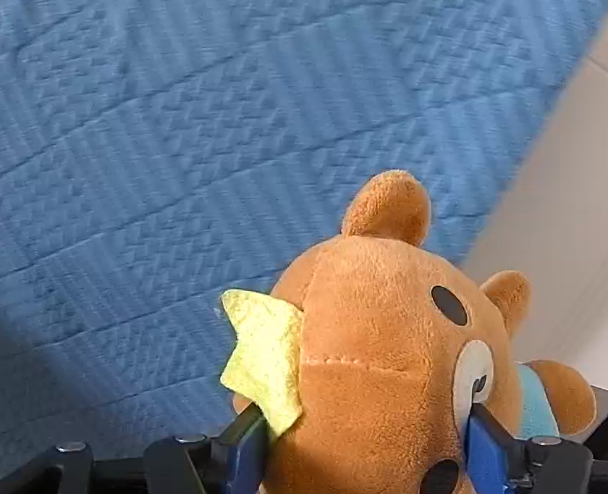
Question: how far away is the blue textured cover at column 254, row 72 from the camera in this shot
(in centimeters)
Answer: 27.9 centimeters, roughly.

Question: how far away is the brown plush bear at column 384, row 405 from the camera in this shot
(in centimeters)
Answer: 12.2 centimeters, roughly.

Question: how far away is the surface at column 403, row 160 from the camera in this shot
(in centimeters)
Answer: 28.8 centimeters, roughly.

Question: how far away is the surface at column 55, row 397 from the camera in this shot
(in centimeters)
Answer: 39.5 centimeters, roughly.

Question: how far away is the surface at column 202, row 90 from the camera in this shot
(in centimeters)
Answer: 28.5 centimeters, roughly.

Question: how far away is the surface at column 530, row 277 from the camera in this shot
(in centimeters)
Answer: 40.1 centimeters, roughly.

